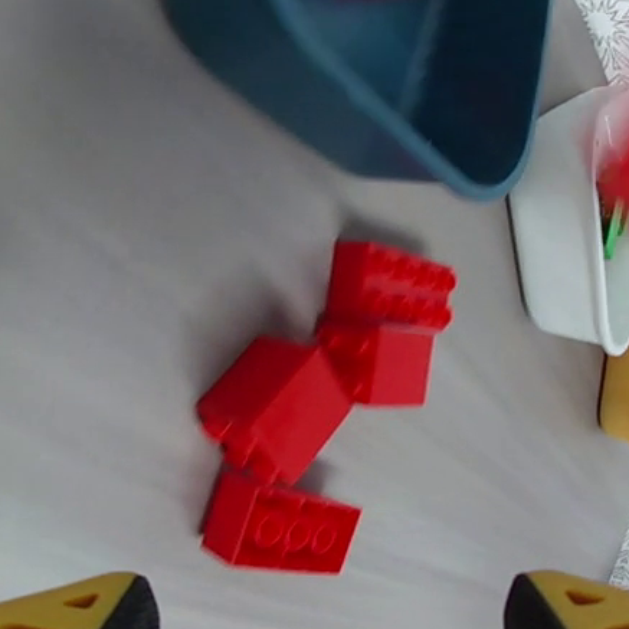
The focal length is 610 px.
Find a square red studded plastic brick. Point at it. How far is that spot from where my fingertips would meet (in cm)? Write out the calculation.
Where the fingertips would meet: pixel (326, 618), depth ~ 9.0 cm
Square red studded plastic brick: pixel (275, 408), depth ~ 19.8 cm
Ahead = object depth - fingertip depth = 19.8 - 9.0 = 10.8 cm
Right of the fingertips ~ -1.4 cm
Down from the fingertips ~ -2.0 cm
Distance = sqrt(ahead**2 + right**2 + down**2) = sqrt(10.8**2 + (-1.4)**2 + (-2.0)**2) = 11.1 cm
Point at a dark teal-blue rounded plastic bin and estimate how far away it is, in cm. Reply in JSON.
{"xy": [410, 82], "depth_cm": 27.6}
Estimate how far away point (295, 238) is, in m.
0.239
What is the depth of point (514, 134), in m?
0.240
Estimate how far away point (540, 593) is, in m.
0.079
